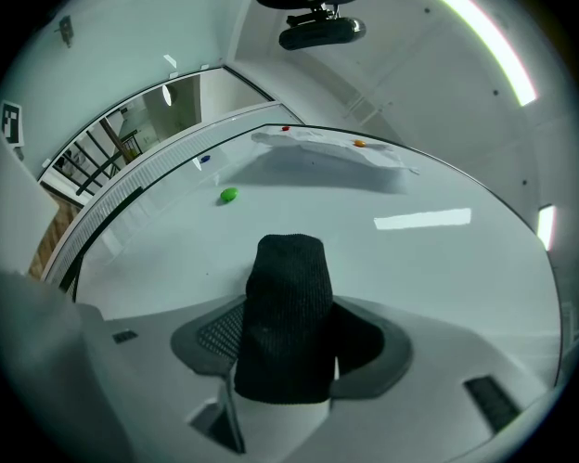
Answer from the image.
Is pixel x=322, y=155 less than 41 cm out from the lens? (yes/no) Yes.
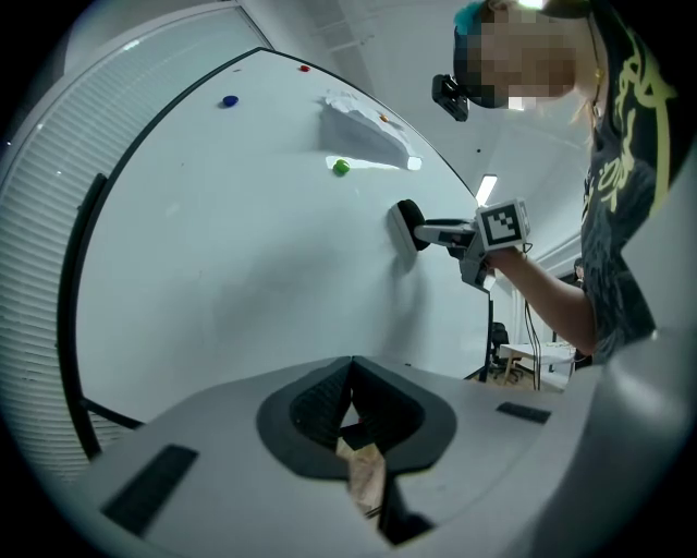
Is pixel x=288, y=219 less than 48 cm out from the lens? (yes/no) Yes.
